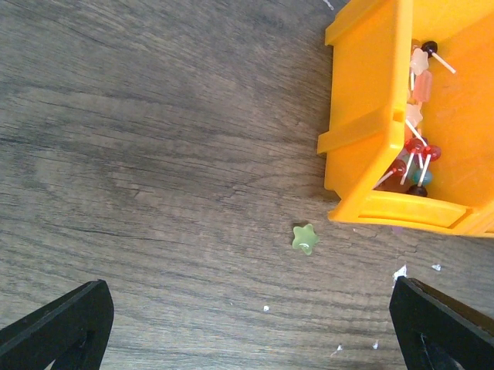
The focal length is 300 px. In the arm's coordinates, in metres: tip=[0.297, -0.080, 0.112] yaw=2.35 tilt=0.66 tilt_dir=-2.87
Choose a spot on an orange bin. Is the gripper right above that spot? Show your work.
Orange bin: at (371, 34)
Spot straight below the gripper: (194, 263)
Gap right in the picture ≈ 0.100 m
Gap up in the picture ≈ 0.143 m
Picture right, in the arm's axes = (cos(yaw), sin(yaw)) = (cos(2.35), sin(2.35)) = (-0.703, 0.711)
Picture up, in the arm's axes = (-sin(yaw), cos(yaw)) = (-0.711, -0.703)
Move = gap right · picture right + gap up · picture up = 0.100 · (-0.703, 0.711) + 0.143 · (-0.711, -0.703) = (-0.172, -0.029) m
Goal = tip + move = (0.297, -0.080) + (-0.172, -0.029) = (0.125, -0.109) m
Distance to move = √((-0.172)² + (-0.029)²) = 0.174 m
Lined up (within 0.02 m)? 0.174 ≥ 0.02, so no
